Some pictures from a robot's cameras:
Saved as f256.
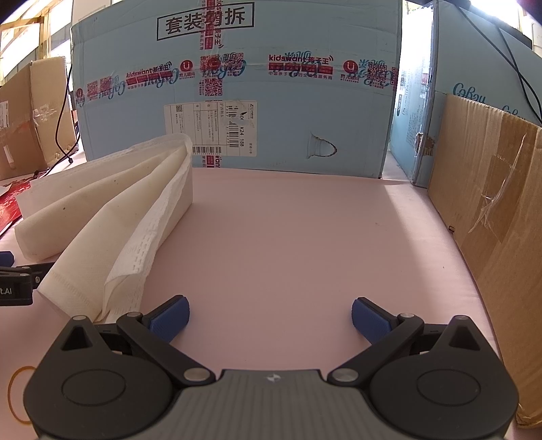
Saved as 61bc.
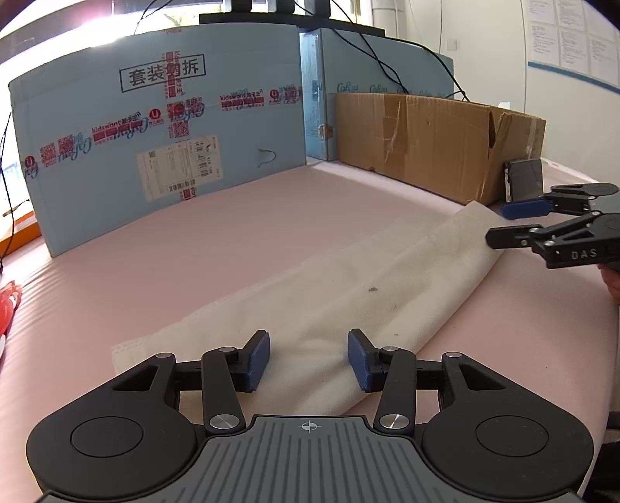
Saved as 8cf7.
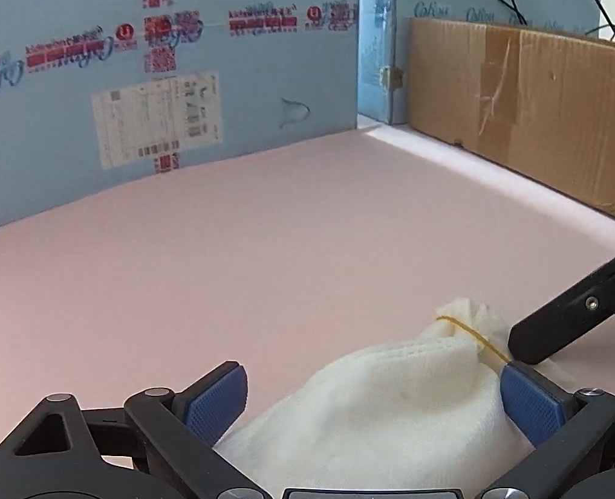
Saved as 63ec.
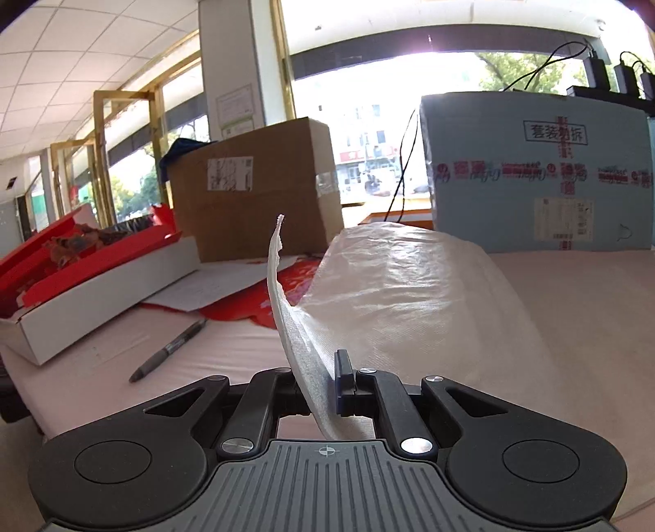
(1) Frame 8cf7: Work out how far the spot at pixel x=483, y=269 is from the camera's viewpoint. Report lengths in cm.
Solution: I'd say 25.9 centimetres.
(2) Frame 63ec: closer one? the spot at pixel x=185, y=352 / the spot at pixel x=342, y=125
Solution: The spot at pixel x=185, y=352, it seems.
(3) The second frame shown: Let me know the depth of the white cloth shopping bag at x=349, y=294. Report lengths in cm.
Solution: The depth is 18.7 centimetres.
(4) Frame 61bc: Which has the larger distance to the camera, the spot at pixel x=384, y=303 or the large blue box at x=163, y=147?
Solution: It's the large blue box at x=163, y=147.
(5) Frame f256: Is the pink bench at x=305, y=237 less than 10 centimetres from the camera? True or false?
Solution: false
